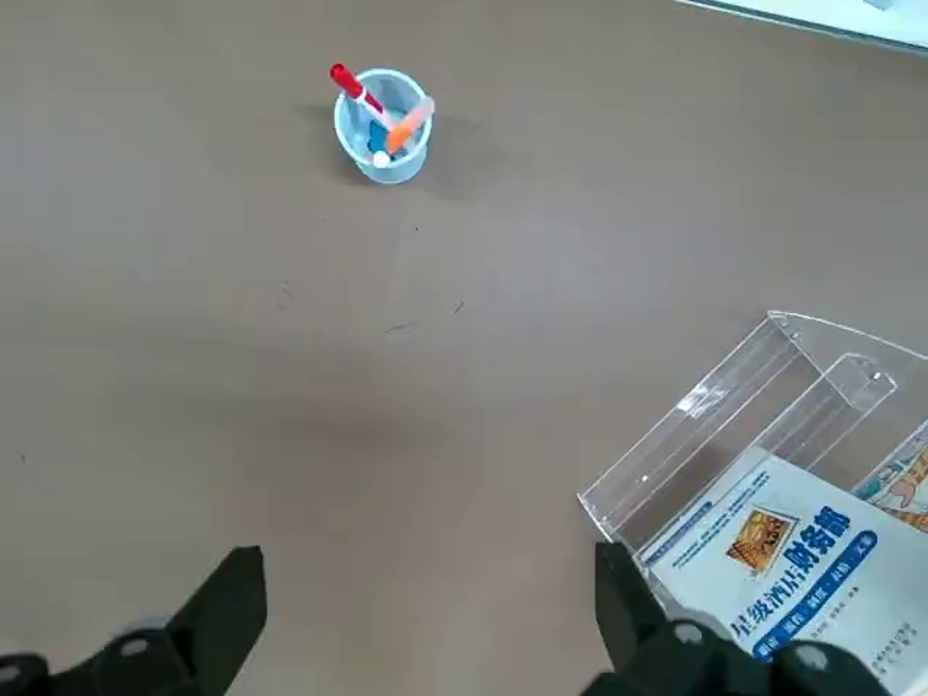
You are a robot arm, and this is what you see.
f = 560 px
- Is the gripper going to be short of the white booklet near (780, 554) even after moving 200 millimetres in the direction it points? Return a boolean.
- true
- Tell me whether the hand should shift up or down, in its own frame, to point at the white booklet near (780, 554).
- down
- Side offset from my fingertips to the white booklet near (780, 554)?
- 0.279 metres right
